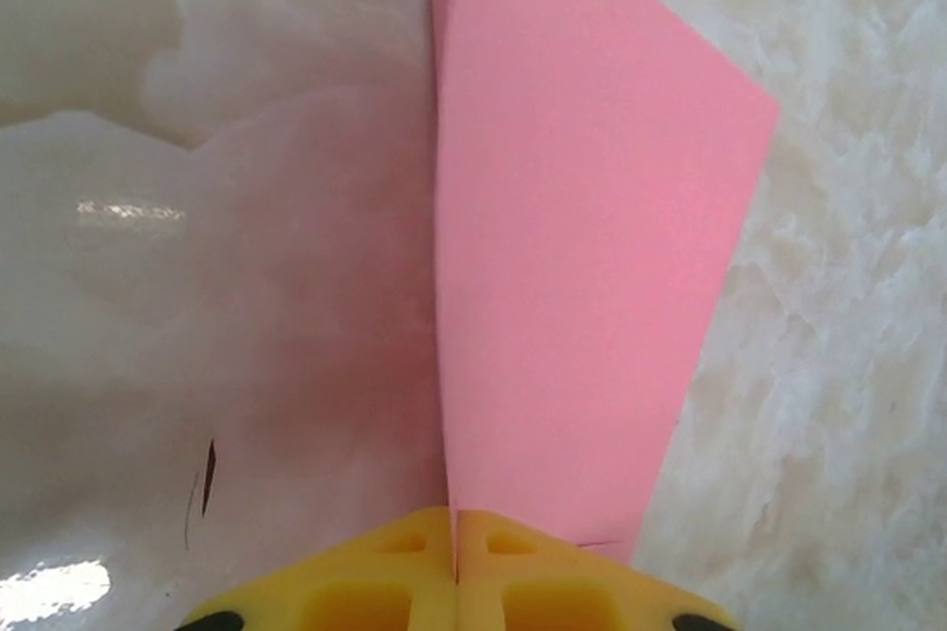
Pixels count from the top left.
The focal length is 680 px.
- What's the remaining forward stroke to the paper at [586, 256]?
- Around 0.078 metres to go.
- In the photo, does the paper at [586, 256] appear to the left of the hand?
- No.
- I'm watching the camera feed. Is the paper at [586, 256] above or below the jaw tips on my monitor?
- In the shot, the paper at [586, 256] is above the jaw tips.
